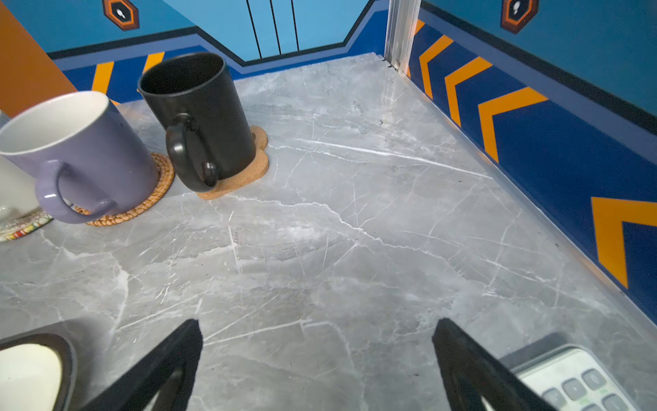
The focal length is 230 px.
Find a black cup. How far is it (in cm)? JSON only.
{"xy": [181, 104], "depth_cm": 19.6}
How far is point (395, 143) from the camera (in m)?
0.288
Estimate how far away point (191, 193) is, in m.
0.266
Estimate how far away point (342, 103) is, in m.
0.351
